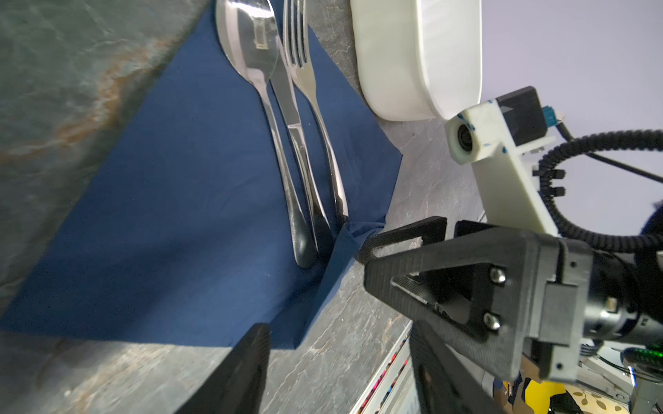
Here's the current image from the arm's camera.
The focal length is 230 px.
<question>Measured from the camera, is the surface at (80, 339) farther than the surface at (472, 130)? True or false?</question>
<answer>False.</answer>
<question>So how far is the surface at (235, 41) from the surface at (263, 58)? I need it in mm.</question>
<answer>Approximately 18mm.</answer>
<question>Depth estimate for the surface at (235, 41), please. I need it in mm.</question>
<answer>Maybe 129mm.</answer>
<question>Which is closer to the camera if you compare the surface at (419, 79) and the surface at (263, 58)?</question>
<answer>The surface at (263, 58) sits closer.</answer>
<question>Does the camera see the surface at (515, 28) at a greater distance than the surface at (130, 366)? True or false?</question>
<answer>True.</answer>
